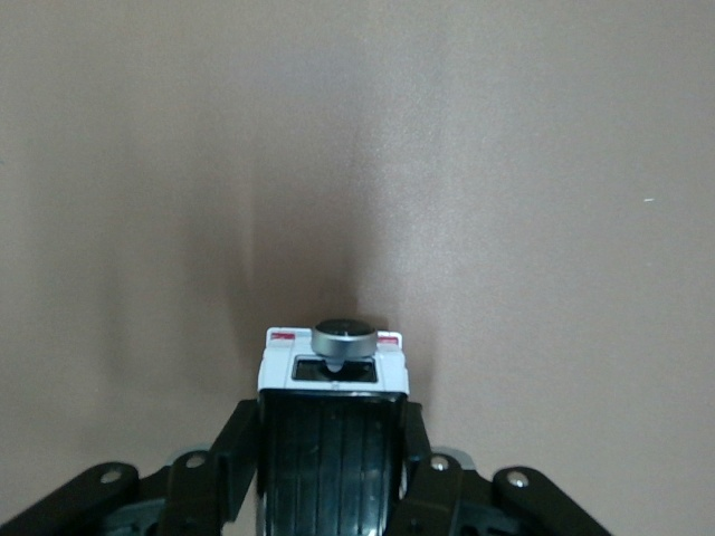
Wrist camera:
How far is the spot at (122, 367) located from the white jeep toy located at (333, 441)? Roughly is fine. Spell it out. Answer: Ten centimetres.
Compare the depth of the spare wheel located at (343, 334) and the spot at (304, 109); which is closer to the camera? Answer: The spare wheel located at (343, 334).
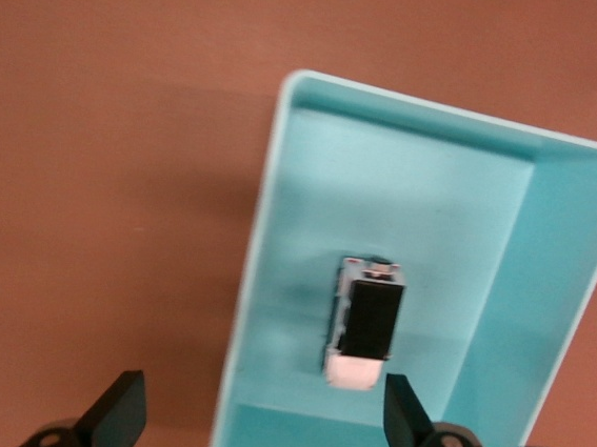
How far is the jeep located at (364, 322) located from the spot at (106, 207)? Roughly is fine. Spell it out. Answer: Twenty-four centimetres.
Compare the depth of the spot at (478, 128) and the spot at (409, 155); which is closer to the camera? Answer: The spot at (478, 128).
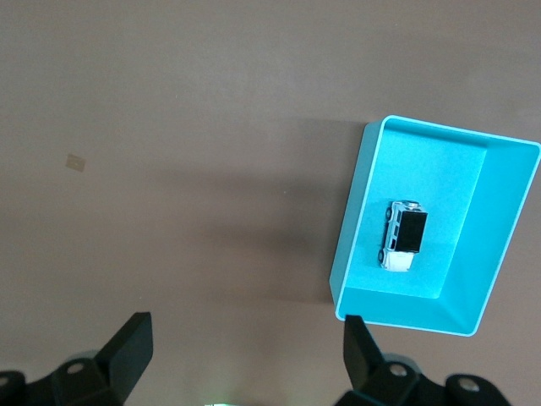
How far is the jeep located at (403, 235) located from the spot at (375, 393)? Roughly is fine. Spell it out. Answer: Forty-eight centimetres.
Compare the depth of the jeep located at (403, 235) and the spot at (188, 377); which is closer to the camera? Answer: The jeep located at (403, 235).
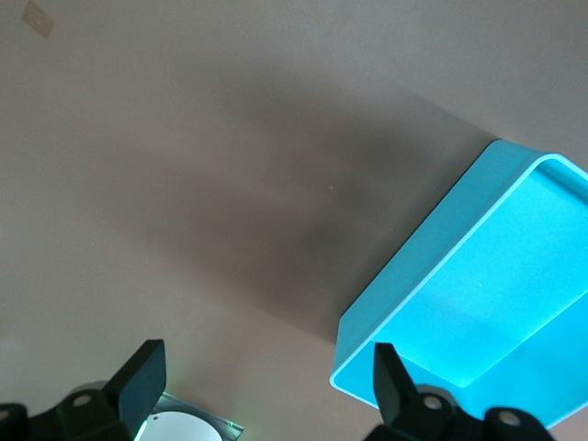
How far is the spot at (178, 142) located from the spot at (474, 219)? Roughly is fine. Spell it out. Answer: Thirty-two centimetres.
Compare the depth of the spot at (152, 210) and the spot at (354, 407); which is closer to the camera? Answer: The spot at (152, 210).
